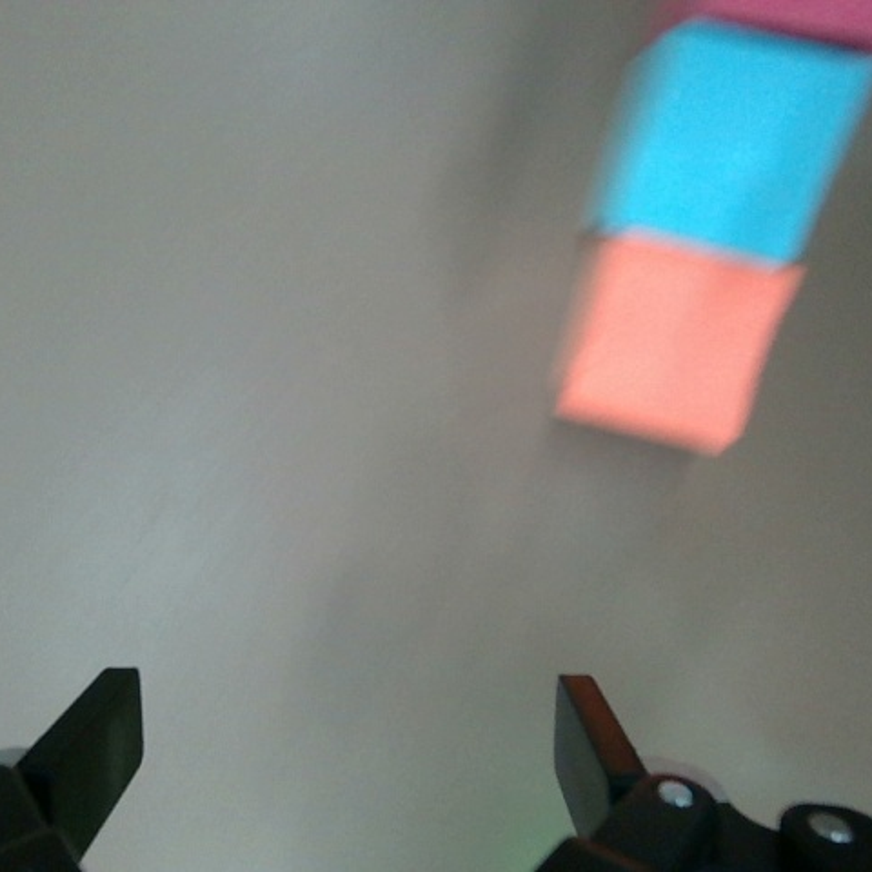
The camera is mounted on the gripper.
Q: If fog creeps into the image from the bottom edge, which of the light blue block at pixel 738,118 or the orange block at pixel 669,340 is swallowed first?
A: the orange block
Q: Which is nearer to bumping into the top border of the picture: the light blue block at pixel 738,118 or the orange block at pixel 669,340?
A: the light blue block
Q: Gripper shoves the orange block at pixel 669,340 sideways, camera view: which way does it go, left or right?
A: right
